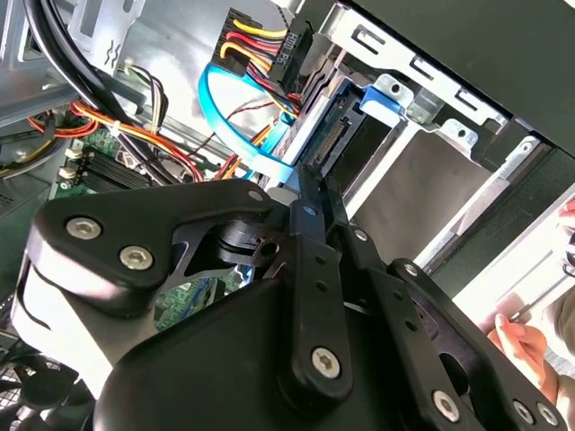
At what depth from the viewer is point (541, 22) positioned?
0.118m

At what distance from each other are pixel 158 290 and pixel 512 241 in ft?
0.504

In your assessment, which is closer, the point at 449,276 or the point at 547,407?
the point at 547,407

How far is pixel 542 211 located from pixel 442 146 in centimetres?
9.7

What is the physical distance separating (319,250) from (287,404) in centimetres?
4.3

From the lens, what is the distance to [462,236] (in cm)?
16.2

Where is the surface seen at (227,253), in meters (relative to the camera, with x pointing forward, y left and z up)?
(0.109, 0.018, -0.012)

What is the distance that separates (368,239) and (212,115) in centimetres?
8.3

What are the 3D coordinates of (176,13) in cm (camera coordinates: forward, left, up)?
(27.1, 8.5, 15.5)

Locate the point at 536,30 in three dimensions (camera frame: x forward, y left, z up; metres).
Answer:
(0.119, -0.085, 0.062)

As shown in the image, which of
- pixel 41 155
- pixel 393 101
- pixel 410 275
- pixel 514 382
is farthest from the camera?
pixel 41 155

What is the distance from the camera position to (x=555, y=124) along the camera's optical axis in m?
0.134

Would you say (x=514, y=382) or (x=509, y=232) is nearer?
(x=514, y=382)

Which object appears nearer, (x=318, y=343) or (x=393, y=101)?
(x=318, y=343)

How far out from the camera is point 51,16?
161mm

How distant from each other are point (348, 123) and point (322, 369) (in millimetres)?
118

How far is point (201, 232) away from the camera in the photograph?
0.320 feet

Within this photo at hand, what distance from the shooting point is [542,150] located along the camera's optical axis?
142mm

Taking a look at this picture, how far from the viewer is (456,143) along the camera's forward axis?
0.156 m

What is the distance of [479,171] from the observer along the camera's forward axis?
163 millimetres

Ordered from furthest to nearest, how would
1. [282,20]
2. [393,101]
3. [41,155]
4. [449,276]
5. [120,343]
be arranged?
1. [41,155]
2. [282,20]
3. [449,276]
4. [393,101]
5. [120,343]

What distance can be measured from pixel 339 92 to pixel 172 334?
0.128 meters

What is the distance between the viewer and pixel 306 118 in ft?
0.548
